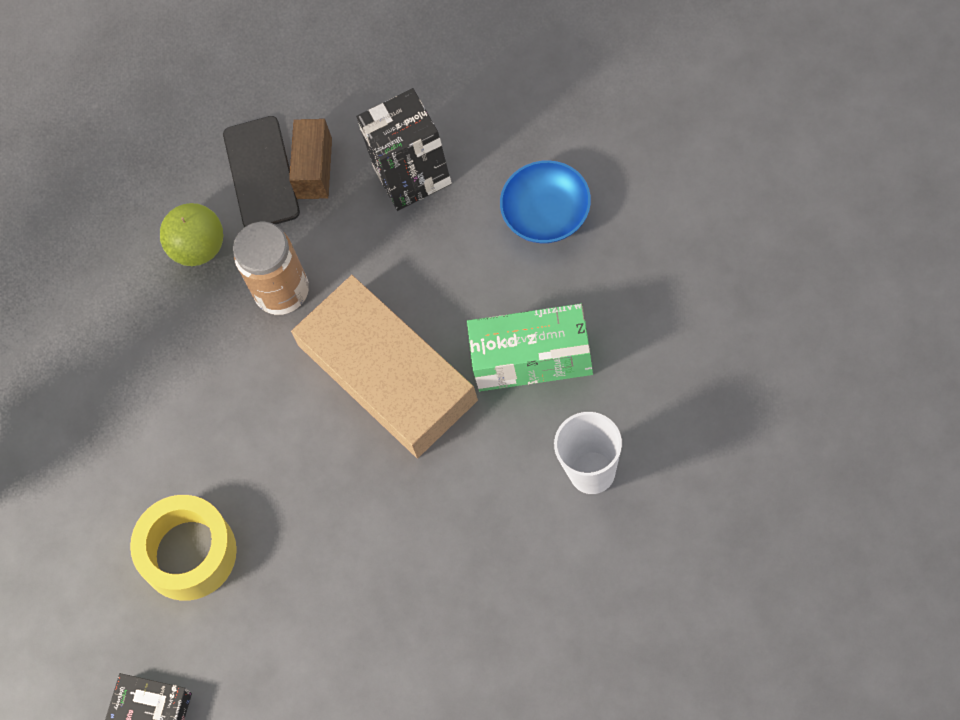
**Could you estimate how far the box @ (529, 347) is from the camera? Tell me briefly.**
Approximately 2.20 metres.

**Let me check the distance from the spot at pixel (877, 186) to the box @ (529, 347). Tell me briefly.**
Close to 0.47 metres.

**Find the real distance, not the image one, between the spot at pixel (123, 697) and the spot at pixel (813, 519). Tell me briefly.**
I'd say 0.79 metres.

